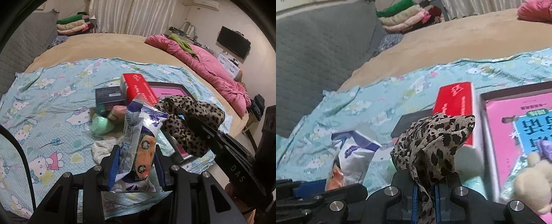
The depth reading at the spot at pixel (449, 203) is 7 centimeters.
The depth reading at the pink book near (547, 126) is 25 centimeters.
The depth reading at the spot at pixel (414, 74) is 68 centimeters.
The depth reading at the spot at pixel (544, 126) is 26 centimeters.
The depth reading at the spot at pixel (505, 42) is 66 centimeters.
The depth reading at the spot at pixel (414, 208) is 7 centimeters.
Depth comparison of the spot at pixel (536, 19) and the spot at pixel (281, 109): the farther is the spot at pixel (536, 19).
